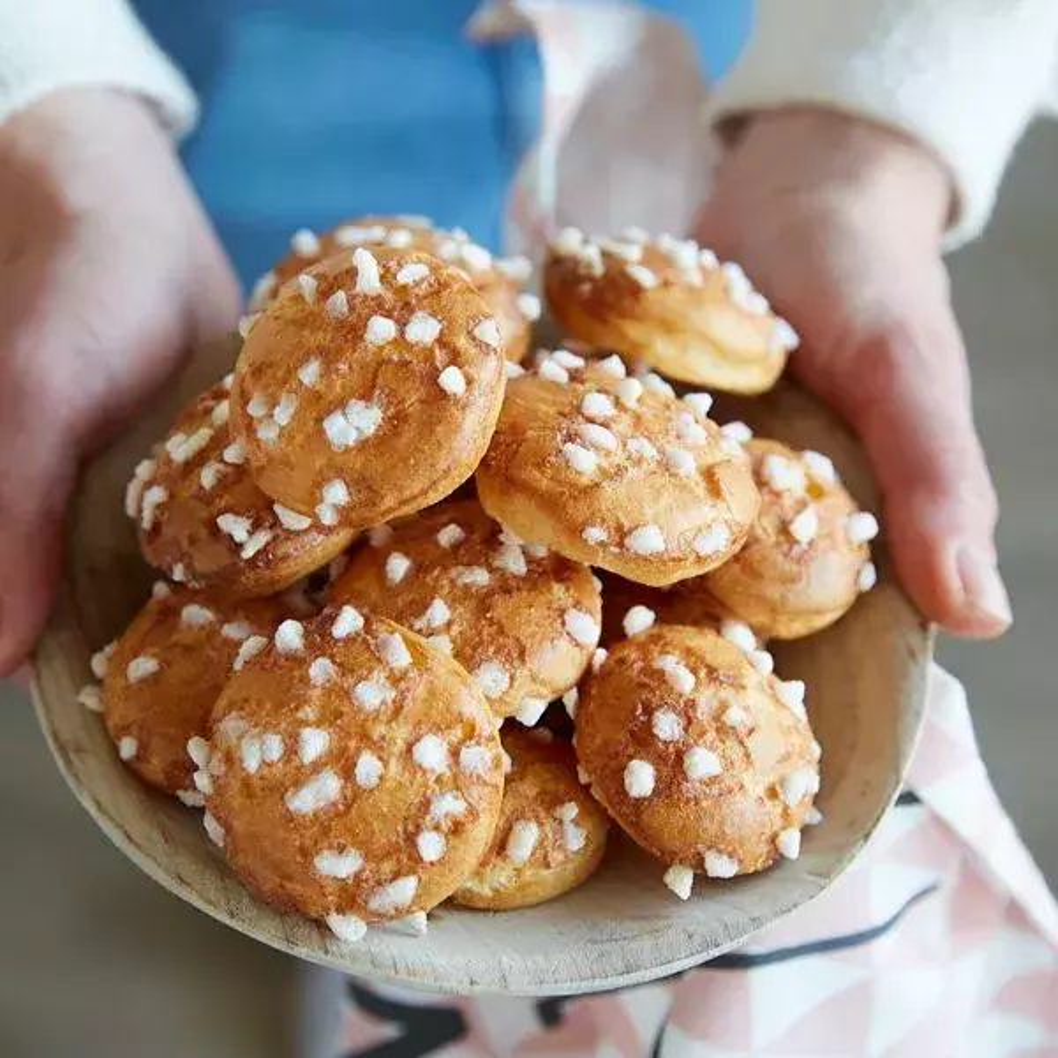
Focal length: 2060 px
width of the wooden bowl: 0.188 m
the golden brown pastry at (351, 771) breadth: 0.062 m
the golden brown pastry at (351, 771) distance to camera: 0.428 m
